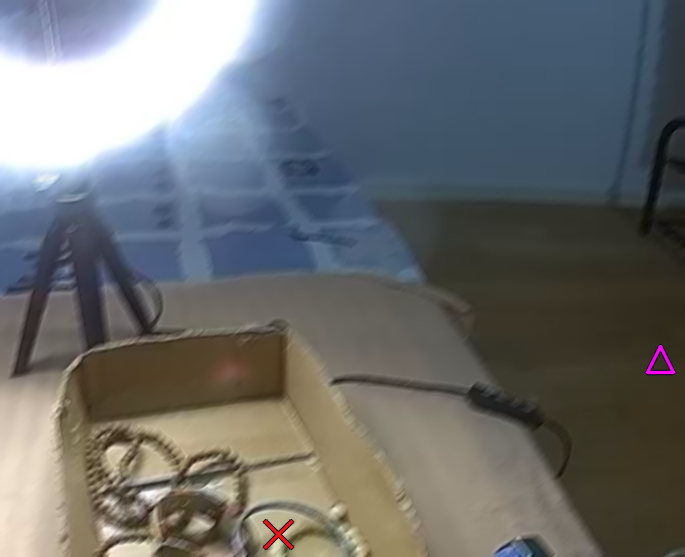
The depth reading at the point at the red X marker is 375 mm.
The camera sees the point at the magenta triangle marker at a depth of 1289 mm.
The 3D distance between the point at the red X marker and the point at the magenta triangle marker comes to 1170 mm.
